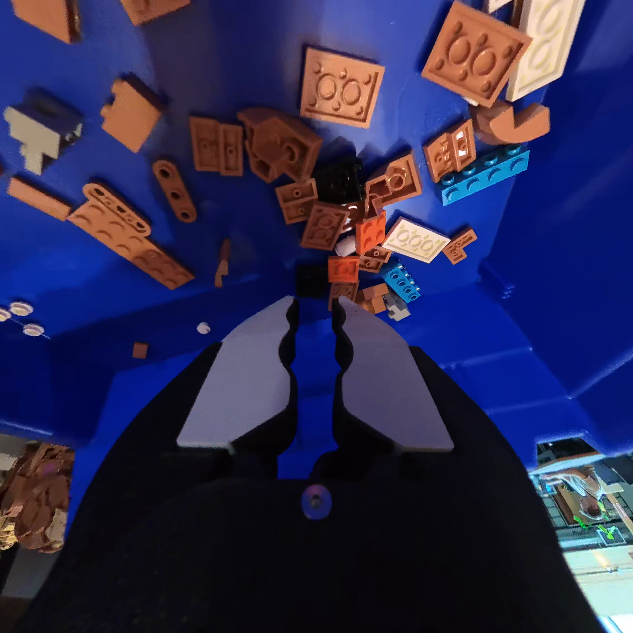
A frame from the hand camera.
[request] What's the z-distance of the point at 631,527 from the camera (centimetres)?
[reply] 392.9 centimetres
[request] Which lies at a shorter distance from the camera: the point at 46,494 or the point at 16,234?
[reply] the point at 16,234
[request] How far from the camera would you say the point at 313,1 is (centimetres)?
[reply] 7.1 centimetres
